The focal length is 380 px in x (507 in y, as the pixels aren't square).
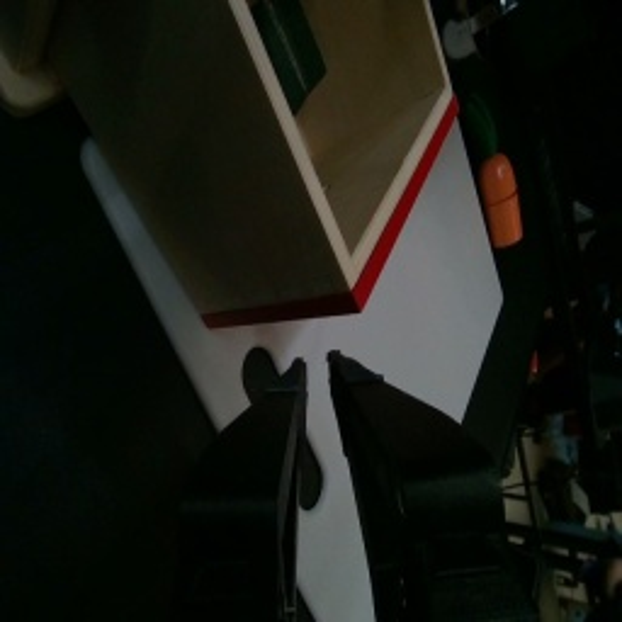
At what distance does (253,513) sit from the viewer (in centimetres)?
7.0

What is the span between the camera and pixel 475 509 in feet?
0.23

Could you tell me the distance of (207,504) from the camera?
71 mm

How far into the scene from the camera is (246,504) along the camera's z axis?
0.232ft

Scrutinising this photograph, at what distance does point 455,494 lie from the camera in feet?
0.24

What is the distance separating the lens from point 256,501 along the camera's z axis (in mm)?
71

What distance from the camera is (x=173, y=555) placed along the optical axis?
0.16 m
